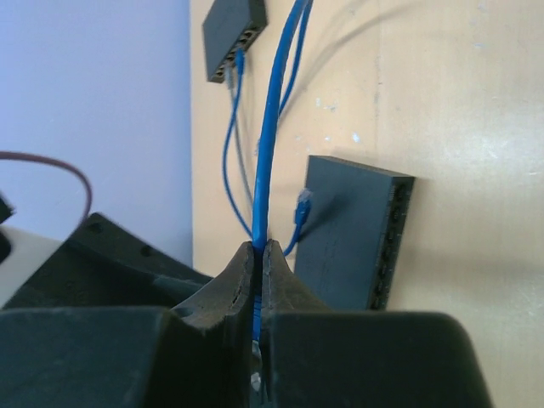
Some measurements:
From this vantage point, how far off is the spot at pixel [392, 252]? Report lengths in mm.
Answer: 251
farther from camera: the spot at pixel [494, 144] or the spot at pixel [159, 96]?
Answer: spot at pixel [159, 96]
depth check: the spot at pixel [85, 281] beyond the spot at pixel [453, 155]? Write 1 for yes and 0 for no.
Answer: 0
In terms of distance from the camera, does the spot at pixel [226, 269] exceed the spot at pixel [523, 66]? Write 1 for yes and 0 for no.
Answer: 0
